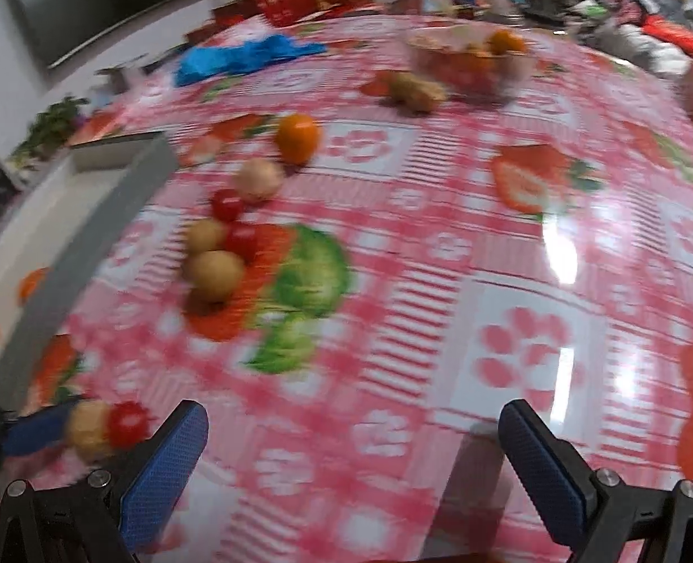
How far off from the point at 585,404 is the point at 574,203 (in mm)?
123

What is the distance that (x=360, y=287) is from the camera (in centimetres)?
16.0

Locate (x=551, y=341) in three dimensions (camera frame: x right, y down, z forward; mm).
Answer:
(88, 24, 129)

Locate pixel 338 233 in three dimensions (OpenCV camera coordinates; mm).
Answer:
(-4, -25, 182)

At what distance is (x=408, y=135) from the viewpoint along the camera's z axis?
23.1 centimetres

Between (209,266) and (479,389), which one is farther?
(209,266)

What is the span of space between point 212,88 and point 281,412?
421 millimetres

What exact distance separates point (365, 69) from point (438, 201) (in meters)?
0.234

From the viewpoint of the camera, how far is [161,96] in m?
0.407

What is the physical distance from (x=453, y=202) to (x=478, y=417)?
118mm

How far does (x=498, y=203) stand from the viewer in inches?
7.06

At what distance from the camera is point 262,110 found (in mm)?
297

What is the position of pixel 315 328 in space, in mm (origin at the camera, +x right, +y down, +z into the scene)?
(-14, 21, 151)

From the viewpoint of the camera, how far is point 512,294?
0.145 m

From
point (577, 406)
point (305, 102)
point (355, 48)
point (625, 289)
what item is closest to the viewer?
point (577, 406)

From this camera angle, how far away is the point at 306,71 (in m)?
0.348

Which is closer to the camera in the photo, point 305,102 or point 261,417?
point 261,417

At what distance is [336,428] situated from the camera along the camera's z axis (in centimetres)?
12.4

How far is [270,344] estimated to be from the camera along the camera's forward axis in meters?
0.150

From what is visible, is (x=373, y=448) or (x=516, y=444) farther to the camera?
(x=373, y=448)

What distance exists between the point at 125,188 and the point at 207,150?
0.276ft

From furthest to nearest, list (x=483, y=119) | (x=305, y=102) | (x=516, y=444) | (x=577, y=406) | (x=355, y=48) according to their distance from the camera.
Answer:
(x=355, y=48)
(x=305, y=102)
(x=483, y=119)
(x=577, y=406)
(x=516, y=444)

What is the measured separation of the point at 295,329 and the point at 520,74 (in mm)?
266
